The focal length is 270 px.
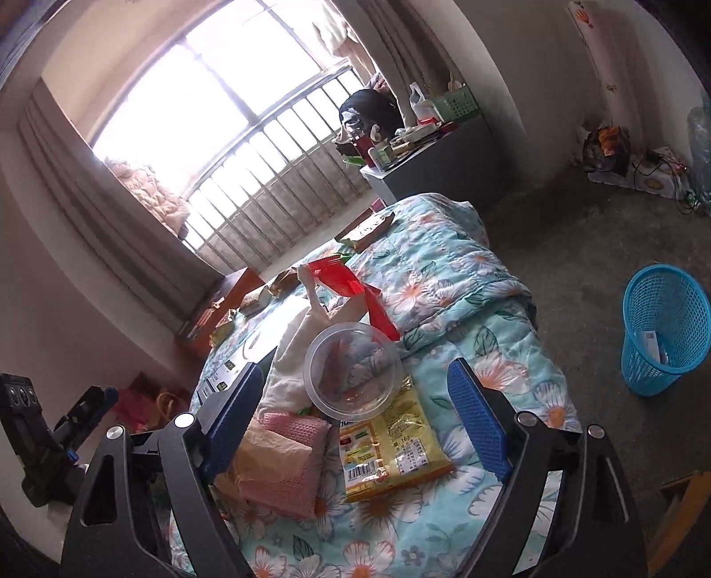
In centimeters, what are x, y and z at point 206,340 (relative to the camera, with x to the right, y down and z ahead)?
(-59.5, 19.0, 99.2)

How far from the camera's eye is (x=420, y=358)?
0.255m

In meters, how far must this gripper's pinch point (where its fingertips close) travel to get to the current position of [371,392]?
0.150

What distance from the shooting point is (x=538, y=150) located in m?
0.890

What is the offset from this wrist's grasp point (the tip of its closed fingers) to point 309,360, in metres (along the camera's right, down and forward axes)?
(-0.036, 0.019, 0.091)

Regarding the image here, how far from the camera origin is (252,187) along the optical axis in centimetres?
210.2

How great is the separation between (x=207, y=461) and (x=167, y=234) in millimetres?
1471

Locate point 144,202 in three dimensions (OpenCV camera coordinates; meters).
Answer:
(-1.490, -0.657, 1.463)

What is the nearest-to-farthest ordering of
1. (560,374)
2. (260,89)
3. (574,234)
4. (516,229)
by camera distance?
(560,374), (574,234), (516,229), (260,89)

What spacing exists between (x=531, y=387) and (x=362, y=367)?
0.169m

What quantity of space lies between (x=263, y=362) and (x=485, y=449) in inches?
11.15

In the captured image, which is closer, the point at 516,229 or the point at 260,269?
the point at 516,229

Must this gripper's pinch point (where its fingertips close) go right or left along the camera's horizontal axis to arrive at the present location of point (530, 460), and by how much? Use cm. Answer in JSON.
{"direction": "right", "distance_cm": 4.5}

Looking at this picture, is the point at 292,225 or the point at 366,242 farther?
the point at 292,225

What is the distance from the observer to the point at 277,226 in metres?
2.342

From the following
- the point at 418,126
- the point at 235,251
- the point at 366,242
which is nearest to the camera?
the point at 366,242

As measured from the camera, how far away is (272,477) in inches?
7.98

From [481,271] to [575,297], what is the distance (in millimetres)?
618

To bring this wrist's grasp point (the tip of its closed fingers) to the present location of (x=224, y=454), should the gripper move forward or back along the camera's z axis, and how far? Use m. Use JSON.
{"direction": "back", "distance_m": 0.059}

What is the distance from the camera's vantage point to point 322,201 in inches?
90.65

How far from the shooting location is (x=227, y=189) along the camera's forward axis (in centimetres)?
205.7

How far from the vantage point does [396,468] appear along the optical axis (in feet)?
0.583

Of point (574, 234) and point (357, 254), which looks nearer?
point (357, 254)

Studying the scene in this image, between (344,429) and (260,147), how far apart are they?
2290 millimetres

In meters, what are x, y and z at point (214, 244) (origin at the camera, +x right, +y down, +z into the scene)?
(-1.289, -0.458, 2.300)

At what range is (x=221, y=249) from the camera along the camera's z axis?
234.1cm

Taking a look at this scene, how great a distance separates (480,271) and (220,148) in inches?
96.07
